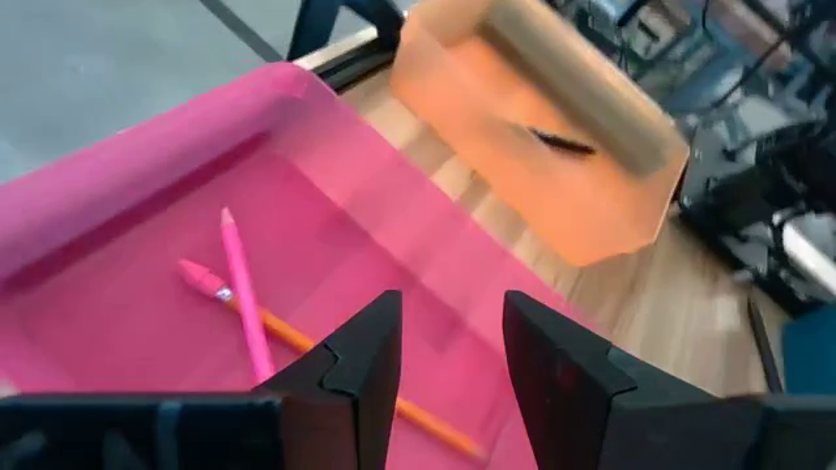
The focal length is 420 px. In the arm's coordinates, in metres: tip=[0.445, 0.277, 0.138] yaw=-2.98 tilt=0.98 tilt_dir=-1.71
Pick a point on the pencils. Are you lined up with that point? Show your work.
Pencils: pixel (246, 313)
Going straight down, the gripper lands at: (328, 413)
Error right in the image ≈ -0.052 m
Error up in the image ≈ 0.043 m
Image right, in the arm's axes = (cos(yaw), sin(yaw)) = (cos(-2.98), sin(-2.98)) = (-0.987, -0.161)
Image up, in the arm's axes = (-sin(yaw), cos(yaw)) = (0.161, -0.987)
Move = error right × image right + error up × image up = -0.052 × (-0.987, -0.161) + 0.043 × (0.161, -0.987) = (0.058, -0.034) m
Target = tip + move = (0.445, 0.277) + (0.058, -0.034) = (0.503, 0.243) m
Distance to move = √(0.058² + (-0.034)²) = 0.067 m
Lined up (within 0.02 m)? 0.067 ≥ 0.02, so no
